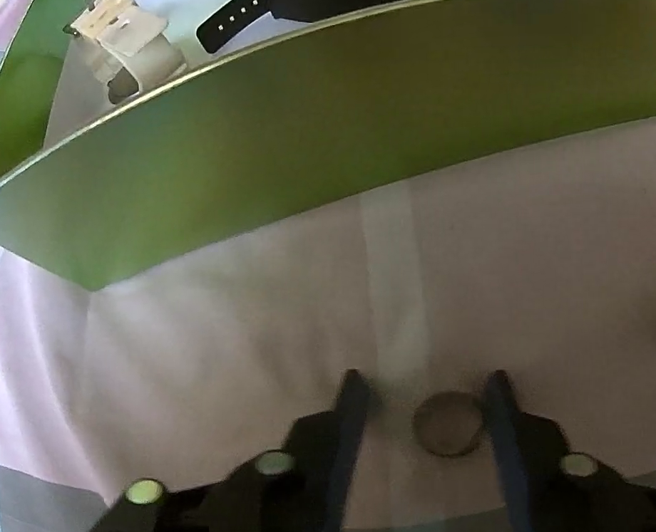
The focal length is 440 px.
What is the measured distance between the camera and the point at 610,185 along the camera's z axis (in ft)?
0.408

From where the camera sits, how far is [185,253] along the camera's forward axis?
14.9cm

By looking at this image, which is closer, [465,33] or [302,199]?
[465,33]

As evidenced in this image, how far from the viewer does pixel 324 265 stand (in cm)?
13.7

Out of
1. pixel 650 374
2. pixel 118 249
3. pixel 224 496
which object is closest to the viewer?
pixel 224 496

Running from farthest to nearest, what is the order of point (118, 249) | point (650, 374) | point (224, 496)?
point (118, 249) → point (650, 374) → point (224, 496)

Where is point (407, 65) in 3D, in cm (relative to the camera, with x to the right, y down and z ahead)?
(1.6, -4.6, 9.2)

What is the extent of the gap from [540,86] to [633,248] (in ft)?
0.200

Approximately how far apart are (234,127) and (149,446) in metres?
0.104

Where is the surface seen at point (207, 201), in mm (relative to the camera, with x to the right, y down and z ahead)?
(-36, -19, 125)

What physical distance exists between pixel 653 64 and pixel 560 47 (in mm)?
43

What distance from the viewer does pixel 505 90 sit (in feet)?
0.346

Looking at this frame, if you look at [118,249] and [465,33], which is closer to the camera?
[465,33]

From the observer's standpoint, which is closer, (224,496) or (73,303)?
(224,496)

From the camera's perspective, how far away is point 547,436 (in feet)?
0.257

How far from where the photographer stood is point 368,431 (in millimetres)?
119

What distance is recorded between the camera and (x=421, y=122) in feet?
0.373

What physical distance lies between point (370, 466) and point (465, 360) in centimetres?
4.1

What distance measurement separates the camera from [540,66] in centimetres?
9.8

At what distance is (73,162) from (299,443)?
3.26 inches

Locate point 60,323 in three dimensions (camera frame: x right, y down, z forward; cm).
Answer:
(-11.0, 2.2, 15.3)

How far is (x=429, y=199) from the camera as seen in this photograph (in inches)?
5.37

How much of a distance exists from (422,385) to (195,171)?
85 mm
